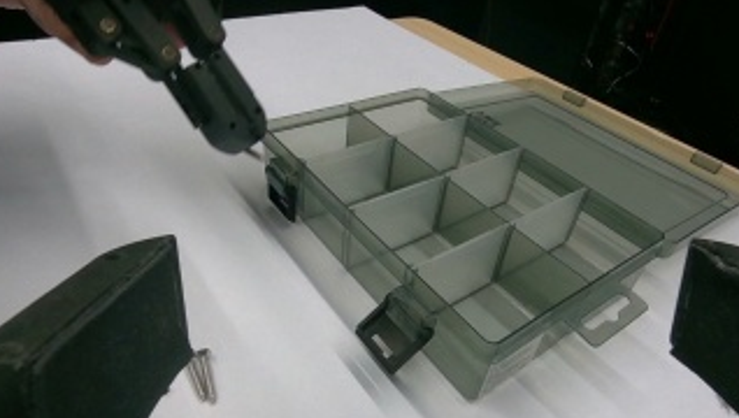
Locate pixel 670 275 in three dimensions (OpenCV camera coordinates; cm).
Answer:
(17.5, 3.9, 28.6)

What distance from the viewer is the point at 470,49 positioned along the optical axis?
62.0 cm

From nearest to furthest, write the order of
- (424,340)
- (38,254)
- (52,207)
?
1. (424,340)
2. (38,254)
3. (52,207)

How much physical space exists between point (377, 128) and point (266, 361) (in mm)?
158

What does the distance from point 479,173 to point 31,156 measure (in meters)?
0.285

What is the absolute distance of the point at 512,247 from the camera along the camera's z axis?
0.248 meters

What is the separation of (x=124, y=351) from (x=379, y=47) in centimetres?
51.4

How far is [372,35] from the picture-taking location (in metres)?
0.572

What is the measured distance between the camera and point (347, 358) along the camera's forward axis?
0.225 metres

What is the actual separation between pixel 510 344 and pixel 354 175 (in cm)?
14.8

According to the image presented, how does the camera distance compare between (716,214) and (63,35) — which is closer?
(63,35)

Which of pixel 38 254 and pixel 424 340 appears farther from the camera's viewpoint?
pixel 38 254

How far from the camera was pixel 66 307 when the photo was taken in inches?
2.45

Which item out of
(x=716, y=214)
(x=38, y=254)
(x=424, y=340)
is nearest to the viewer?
(x=424, y=340)

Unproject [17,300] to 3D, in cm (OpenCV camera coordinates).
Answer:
(-16.4, 4.3, 23.7)

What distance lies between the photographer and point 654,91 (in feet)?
5.959

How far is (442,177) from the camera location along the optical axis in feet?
0.896

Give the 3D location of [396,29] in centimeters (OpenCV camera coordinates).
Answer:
(3.2, -21.0, 59.4)

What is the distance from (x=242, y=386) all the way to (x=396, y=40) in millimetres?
449

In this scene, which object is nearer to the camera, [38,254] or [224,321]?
[224,321]

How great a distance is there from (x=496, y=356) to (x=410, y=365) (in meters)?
0.049

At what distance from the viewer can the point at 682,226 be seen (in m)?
0.312

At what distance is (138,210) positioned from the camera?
297 mm
